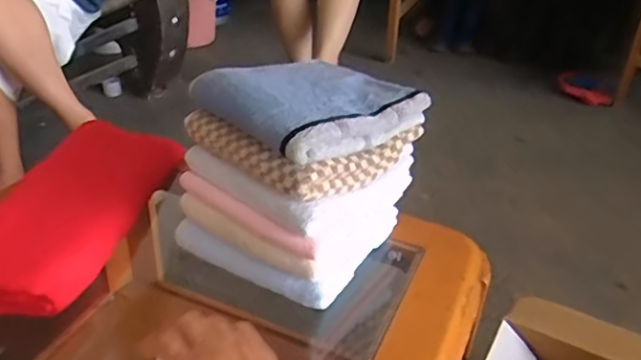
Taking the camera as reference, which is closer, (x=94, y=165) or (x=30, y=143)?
(x=94, y=165)

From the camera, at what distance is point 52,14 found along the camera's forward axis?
1.099m

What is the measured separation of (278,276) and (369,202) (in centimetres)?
16.1

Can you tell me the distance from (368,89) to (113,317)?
2.030ft

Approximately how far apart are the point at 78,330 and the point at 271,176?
58.3 centimetres

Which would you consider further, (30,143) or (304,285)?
(30,143)

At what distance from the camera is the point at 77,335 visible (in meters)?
0.936

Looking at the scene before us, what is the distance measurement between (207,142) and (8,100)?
69.8 cm

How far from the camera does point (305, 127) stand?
0.509 m

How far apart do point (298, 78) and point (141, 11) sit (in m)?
1.220

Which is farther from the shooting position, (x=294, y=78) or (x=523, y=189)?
(x=523, y=189)

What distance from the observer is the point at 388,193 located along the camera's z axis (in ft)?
2.215

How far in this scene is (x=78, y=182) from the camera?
65.9 centimetres

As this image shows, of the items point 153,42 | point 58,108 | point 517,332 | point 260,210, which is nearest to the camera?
point 260,210

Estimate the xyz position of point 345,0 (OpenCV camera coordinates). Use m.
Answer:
(0.071, -0.502, 1.644)

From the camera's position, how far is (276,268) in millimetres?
578

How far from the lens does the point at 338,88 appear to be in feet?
1.970

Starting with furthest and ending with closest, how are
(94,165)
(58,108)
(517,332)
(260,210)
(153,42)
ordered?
(153,42) → (58,108) → (517,332) → (94,165) → (260,210)

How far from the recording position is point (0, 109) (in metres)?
1.091

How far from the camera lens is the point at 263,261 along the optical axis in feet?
1.924

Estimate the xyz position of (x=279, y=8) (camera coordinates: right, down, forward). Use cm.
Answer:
(-11.8, -50.0, 171.0)

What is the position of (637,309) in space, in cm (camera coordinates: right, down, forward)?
(66.0, 27.0, 122.3)

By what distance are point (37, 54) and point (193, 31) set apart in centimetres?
130.8
